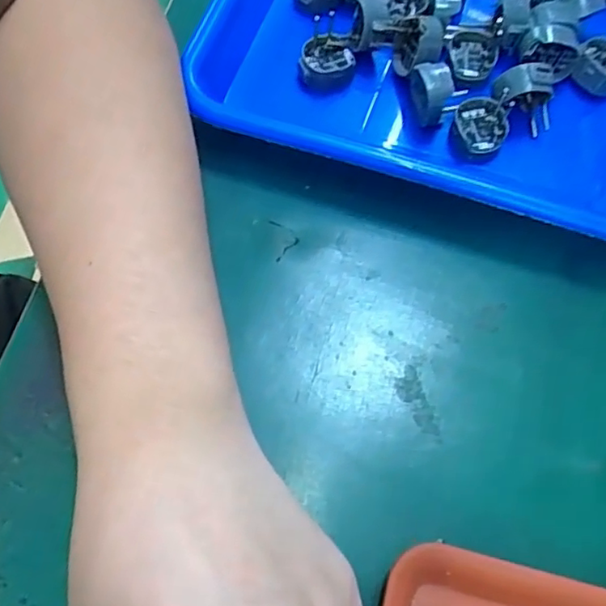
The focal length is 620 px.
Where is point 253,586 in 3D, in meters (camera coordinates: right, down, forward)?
(-0.014, 0.081, 0.171)

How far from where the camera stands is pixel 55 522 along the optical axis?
0.238 m

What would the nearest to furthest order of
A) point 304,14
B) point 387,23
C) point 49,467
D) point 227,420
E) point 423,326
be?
point 227,420 → point 49,467 → point 423,326 → point 387,23 → point 304,14

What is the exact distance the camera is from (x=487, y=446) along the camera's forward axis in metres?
0.257

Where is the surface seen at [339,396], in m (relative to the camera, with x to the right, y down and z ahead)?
(0.016, 0.041, 0.266)

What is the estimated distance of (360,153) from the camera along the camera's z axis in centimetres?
29.0

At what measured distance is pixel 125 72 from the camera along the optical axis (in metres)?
0.271

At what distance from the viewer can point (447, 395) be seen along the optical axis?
26.7cm

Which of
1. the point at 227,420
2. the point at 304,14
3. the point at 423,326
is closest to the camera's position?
the point at 227,420

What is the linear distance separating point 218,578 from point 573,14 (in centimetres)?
32.6

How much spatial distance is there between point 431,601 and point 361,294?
0.432ft

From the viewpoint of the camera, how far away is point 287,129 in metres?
0.290

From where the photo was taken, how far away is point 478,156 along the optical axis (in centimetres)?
31.4

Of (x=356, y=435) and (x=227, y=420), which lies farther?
(x=356, y=435)

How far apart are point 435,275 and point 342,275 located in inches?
1.75

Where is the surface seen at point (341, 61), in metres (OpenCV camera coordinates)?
(0.020, -0.125, 0.328)

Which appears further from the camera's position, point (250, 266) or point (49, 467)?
point (250, 266)

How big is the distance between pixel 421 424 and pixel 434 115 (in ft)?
0.519

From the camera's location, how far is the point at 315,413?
261mm

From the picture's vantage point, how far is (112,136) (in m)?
0.255

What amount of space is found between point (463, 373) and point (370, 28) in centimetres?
18.2

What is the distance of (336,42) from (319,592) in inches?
10.72
